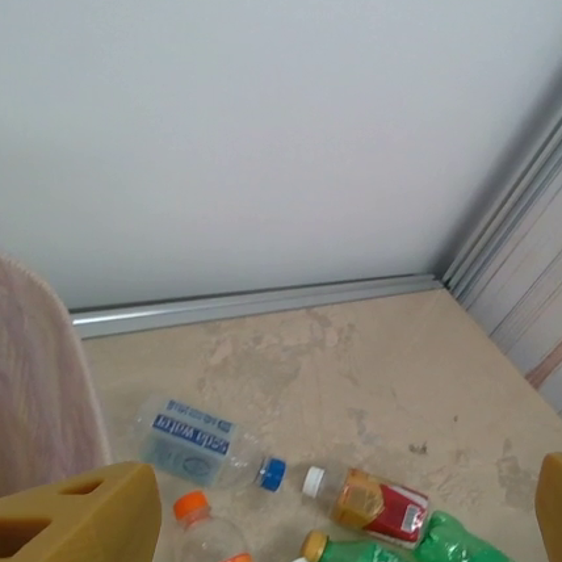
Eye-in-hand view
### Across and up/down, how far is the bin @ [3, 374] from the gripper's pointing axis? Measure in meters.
left 0.191, down 0.096

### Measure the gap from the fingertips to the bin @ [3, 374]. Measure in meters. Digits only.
0.271

